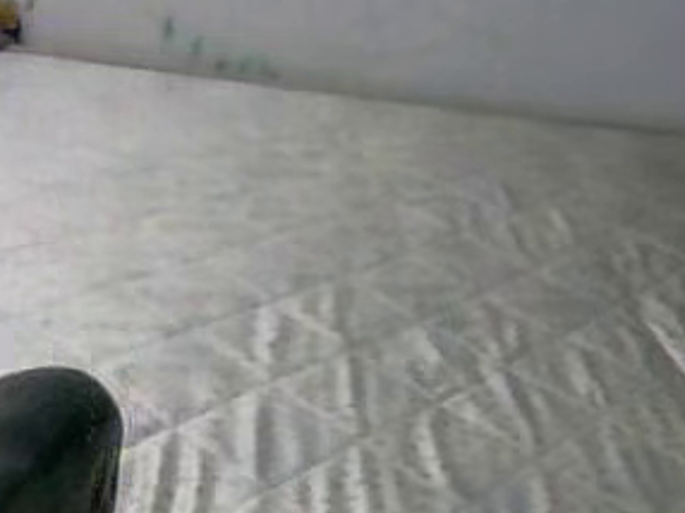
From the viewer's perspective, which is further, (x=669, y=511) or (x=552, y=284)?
(x=552, y=284)

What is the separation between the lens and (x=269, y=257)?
93.5 centimetres

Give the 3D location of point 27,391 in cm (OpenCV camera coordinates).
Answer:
(-2.9, 1.3, 9.1)

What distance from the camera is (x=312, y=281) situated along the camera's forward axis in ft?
2.973

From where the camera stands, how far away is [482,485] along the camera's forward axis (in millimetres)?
685

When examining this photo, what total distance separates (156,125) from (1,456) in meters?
1.135

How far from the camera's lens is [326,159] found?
3.846ft

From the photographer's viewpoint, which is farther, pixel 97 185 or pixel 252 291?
pixel 97 185

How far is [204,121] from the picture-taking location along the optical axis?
1.222 meters

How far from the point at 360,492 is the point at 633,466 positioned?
0.226 metres

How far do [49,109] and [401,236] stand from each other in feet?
1.507

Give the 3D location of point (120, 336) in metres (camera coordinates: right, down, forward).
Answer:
(-0.178, 0.066, 0.785)

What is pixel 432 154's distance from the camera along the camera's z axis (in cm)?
122.9

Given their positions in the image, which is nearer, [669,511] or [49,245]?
[669,511]

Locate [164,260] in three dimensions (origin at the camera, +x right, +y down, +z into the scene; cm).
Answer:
(-16.3, 0.5, 90.1)

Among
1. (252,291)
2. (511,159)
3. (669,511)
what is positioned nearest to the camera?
(669,511)

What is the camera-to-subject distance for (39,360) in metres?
0.738

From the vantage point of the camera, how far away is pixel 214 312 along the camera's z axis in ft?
2.739

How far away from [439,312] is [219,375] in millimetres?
233

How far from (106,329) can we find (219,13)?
0.678 meters

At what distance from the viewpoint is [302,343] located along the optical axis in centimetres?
81.3

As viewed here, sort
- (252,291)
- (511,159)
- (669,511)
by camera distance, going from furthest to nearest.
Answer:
(511,159)
(252,291)
(669,511)

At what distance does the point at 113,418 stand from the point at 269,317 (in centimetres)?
74.3
